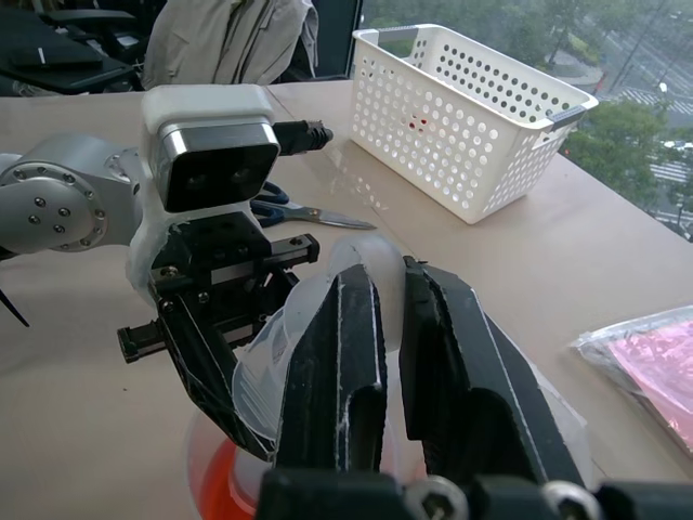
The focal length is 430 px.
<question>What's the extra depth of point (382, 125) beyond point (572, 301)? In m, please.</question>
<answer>0.096 m</answer>
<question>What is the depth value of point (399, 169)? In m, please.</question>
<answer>0.503 m</answer>
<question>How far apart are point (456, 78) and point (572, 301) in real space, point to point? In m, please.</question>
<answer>0.342 m</answer>
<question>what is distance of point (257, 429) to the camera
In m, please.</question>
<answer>0.120 m</answer>
